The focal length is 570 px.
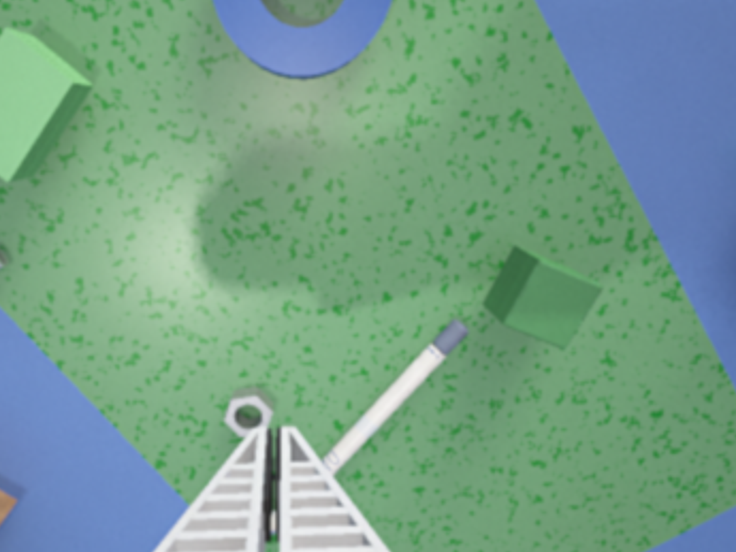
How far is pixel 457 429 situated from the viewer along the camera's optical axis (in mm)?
271

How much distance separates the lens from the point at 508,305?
231 millimetres

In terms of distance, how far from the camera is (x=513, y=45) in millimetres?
230

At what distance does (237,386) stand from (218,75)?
0.430ft

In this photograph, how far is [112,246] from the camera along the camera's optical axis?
0.229m

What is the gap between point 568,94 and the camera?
0.780 ft

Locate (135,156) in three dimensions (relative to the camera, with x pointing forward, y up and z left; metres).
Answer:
(0.222, 0.047, 0.093)

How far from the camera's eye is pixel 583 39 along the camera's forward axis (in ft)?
0.766

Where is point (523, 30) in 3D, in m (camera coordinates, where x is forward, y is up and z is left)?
(0.230, 0.089, -0.055)

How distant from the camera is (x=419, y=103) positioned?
231 mm

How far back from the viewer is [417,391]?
0.263 meters
